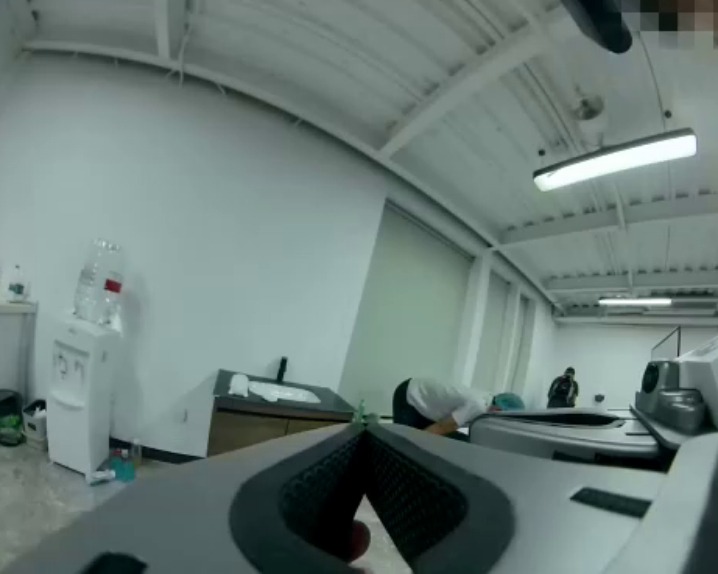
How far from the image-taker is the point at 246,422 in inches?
37.53

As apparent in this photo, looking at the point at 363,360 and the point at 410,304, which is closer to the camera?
the point at 363,360

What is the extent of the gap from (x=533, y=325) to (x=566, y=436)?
469.7cm

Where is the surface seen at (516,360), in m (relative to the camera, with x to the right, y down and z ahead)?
(2.757, 1.238, 3.529)

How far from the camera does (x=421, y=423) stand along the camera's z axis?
4.531ft

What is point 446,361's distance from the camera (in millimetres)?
2600

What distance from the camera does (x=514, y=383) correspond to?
11.401 ft

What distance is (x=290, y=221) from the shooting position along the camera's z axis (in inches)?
63.83

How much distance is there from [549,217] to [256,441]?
3307mm

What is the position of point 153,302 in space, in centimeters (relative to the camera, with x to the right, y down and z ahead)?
(-121.8, 6.8, 114.0)

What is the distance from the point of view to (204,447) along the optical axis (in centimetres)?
116.8

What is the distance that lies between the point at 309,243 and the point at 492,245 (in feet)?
7.669

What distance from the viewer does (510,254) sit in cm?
289.4

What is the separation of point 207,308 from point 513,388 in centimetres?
454.1

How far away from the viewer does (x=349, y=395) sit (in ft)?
6.273

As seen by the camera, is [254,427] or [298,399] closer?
[254,427]

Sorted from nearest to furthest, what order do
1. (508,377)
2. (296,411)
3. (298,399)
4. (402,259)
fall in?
(296,411), (298,399), (402,259), (508,377)

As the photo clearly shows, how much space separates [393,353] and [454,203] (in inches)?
64.95

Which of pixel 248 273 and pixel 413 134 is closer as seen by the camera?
pixel 248 273

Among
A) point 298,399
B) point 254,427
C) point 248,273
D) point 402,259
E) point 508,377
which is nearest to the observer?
point 254,427

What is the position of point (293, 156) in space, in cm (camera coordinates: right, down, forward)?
(-49.4, -100.4, 166.5)

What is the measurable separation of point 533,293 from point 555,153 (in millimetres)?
2942

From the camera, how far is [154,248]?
1.166 metres
